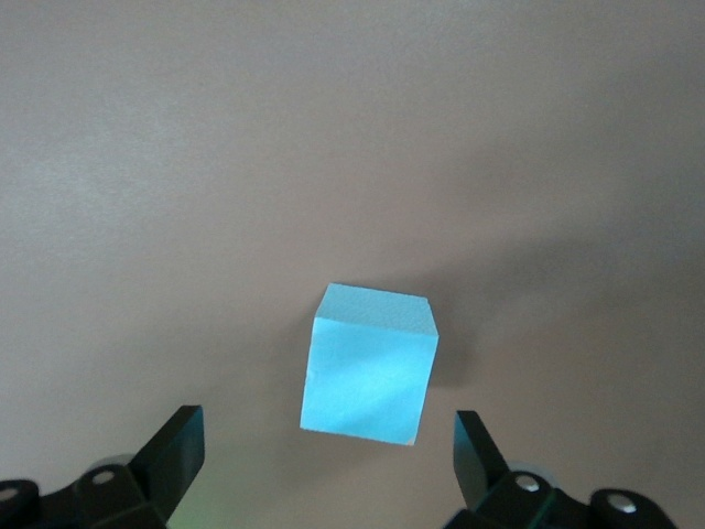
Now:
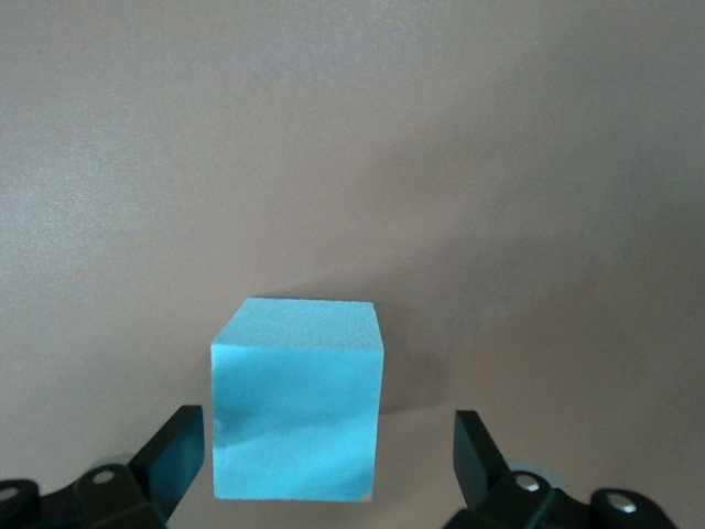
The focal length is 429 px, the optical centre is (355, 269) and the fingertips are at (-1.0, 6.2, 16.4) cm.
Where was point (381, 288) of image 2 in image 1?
[436, 286]
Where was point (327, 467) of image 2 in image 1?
[384, 417]
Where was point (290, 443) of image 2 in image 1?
[360, 395]
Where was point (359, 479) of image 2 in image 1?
[407, 429]
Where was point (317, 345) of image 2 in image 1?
[390, 327]
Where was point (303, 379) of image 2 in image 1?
[376, 350]
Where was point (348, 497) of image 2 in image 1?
[397, 440]
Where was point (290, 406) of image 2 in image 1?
[363, 368]
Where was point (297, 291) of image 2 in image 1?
[369, 282]
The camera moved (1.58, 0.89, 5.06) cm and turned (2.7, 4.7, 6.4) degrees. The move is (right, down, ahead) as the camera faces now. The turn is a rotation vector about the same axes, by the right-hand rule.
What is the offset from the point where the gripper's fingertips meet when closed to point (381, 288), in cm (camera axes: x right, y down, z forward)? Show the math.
Same point in image 1: (436, 286)
Lens distortion: small
Corrected for the turn = (436, 286) rotated by (-2.7, -4.7, -6.4) degrees = (403, 299)
Disparity in x = 403 - 381 = 22 px
Pixels from centre = 403 - 355 = 48 px
Depth = (focal length × move right - pixels from centre × move ahead) / disparity = (429 × 1.58 - 48 × 5.06) / 22 = (677.82 - 242.88) / 22 = 434.94 / 22 = 19.8 cm
Right of the camera = (x - centre x) × depth / focal length = (381 - 355) × 19.8 / 429 = 1.2 cm
Down from the camera = (y - centre y) × depth / focal length = (288 - 269) × 19.8 / 429 = 0.9 cm
Offset = (right, down, depth) - fingertips = (1.2, 0.9, 19.8) - (-1.0, 6.2, 16.4) = (2.2, -5.3, 3.4) cm
If I closed now, would that point be between the fingertips? no
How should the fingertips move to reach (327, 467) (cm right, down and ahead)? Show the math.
Same point in image 1: (384, 417)
Lens distortion: small
Corrected for the turn = (384, 417) rotated by (-2.7, -4.7, -6.4) degrees = (367, 437)
Disparity in x = 367 - 327 = 40 px
Pixels from centre = 367 - 355 = 12 px
Depth = (focal length × move right - pixels from centre × move ahead) / disparity = (429 × 1.58 - 12 × 5.06) / 40 = (677.82 - 60.72) / 40 = 617.1 / 40 = 15.4 cm
Right of the camera = (x - centre x) × depth / focal length = (327 - 355) × 15.4 / 429 = -1.0 cm
Down from the camera = (y - centre y) × depth / focal length = (467 - 269) × 15.4 / 429 = 7.1 cm
Offset = (right, down, depth) - fingertips = (-1.0, 7.1, 15.4) - (-1.0, 6.2, 16.4) = (0.0, 0.9, -1.0) cm
If I closed now, would that point be between the fingertips? yes
